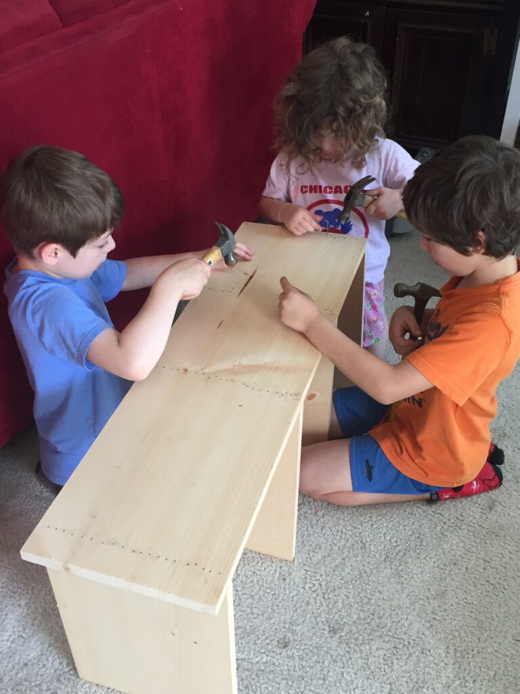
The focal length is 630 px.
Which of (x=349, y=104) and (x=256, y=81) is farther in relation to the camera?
(x=256, y=81)

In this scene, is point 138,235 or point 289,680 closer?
point 289,680

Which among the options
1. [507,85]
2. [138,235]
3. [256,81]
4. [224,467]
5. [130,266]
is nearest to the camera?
[224,467]

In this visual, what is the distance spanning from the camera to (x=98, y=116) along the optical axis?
126 cm

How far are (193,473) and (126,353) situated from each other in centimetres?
20

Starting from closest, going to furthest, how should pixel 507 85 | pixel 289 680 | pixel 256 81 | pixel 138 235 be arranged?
1. pixel 289 680
2. pixel 138 235
3. pixel 256 81
4. pixel 507 85

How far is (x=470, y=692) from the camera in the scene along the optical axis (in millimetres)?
1013

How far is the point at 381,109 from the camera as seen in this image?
1312mm

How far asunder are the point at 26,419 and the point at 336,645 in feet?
2.52

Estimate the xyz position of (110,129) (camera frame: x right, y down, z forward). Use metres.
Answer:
(-0.31, -0.45, 1.30)

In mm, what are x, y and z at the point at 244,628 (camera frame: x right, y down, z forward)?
(-28, 491, 1100)

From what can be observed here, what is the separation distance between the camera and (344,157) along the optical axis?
140cm

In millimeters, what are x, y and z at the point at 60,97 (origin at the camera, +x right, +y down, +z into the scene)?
(-364, -454, 1147)

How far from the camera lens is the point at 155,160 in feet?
4.87

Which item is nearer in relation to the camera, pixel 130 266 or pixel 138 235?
pixel 130 266

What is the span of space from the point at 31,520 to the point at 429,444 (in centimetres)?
81

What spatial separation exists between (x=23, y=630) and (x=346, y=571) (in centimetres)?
59

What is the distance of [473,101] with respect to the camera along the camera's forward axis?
7.70ft

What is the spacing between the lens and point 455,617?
1.12 m

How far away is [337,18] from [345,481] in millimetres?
1931

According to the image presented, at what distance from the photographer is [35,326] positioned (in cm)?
97

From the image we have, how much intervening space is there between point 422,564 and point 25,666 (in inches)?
28.7

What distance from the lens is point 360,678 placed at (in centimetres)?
103
